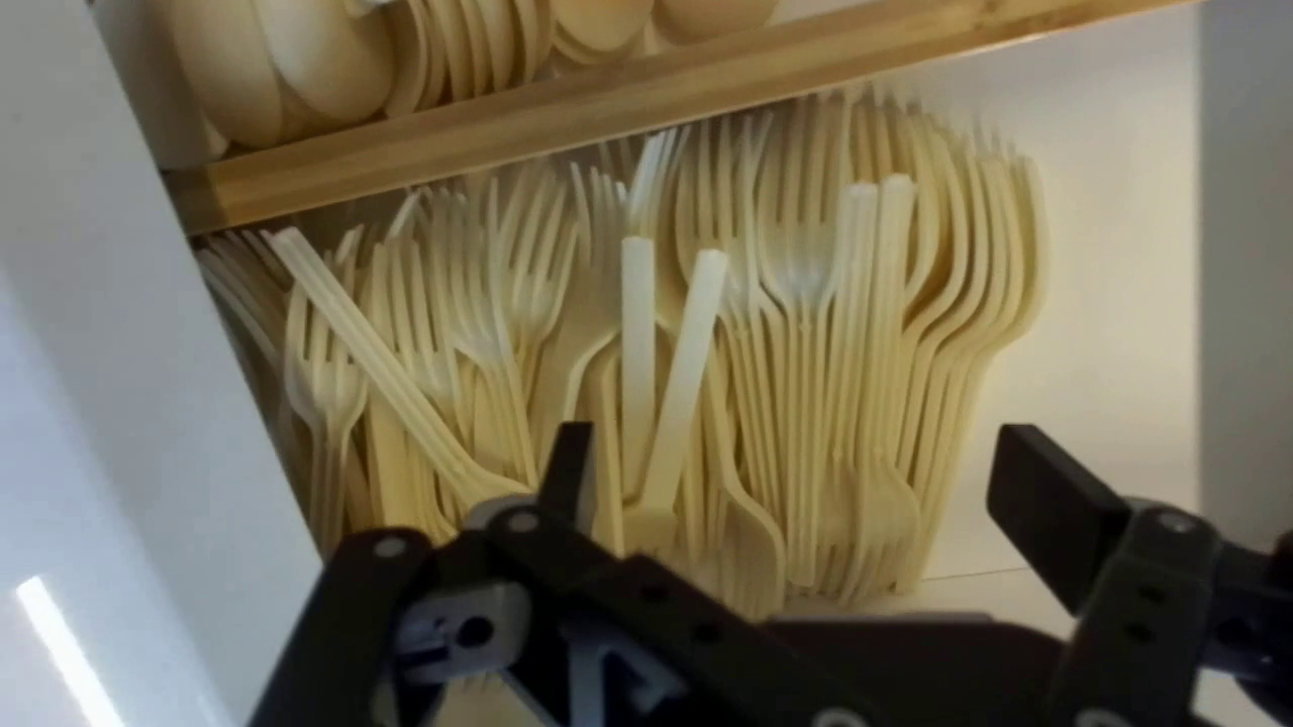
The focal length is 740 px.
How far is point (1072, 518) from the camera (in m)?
0.129
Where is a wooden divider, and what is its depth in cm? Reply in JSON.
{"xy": [647, 91], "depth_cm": 17.0}
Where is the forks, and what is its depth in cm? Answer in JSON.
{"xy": [803, 303], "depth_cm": 22.1}
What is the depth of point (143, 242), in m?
0.131
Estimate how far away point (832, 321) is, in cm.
22.4
